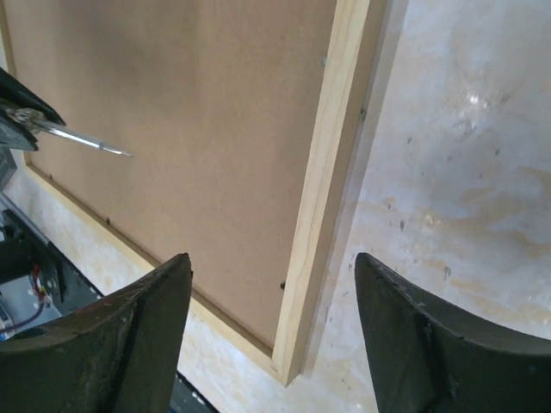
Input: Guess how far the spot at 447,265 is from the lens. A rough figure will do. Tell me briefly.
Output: 17 cm.
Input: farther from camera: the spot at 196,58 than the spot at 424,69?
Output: Yes.
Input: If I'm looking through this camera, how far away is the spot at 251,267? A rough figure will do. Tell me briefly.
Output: 26 cm from the camera.
